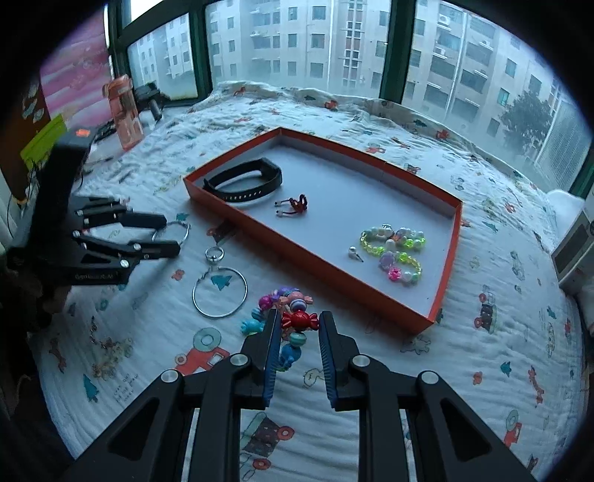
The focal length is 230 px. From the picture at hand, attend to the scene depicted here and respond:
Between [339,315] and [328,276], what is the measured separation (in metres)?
0.03

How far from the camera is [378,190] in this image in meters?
0.28

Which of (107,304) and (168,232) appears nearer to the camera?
(107,304)

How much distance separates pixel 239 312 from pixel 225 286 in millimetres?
29

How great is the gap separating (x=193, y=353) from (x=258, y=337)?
0.10 meters

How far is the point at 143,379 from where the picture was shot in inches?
5.18

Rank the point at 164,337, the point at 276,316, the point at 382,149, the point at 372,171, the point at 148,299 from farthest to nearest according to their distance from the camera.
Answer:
1. the point at 382,149
2. the point at 372,171
3. the point at 148,299
4. the point at 164,337
5. the point at 276,316

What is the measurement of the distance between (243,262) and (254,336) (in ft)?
0.40

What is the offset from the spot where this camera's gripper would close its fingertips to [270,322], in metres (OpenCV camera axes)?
(-0.014, -0.006, -0.027)

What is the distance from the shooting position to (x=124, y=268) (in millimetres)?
137

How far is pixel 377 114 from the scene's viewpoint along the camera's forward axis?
42.6 cm

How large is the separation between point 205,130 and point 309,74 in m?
0.32

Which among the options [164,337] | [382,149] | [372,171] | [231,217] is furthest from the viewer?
[382,149]

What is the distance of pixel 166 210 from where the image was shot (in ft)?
0.83

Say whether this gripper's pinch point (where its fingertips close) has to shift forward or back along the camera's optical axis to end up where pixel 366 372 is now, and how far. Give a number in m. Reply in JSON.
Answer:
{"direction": "back", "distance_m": 0.059}

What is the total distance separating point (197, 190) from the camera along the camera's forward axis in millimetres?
234

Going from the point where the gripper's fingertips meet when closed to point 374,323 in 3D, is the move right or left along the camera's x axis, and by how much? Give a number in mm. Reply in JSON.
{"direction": "right", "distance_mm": 60}

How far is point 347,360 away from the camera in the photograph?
0.08 m

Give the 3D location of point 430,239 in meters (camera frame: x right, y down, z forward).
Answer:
(0.149, -0.019, 0.225)

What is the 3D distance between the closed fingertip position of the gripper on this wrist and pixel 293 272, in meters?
0.07

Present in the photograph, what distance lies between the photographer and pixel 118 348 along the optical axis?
14.4 cm

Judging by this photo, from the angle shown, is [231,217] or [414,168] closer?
[231,217]

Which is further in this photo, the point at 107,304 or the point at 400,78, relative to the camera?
the point at 400,78

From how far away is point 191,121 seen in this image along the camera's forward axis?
0.45 m

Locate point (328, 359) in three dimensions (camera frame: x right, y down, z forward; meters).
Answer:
(0.012, 0.042, 0.086)

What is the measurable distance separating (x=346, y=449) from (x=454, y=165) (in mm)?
471

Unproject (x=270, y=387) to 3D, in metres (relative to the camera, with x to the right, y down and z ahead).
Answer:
(-0.010, 0.047, 0.072)
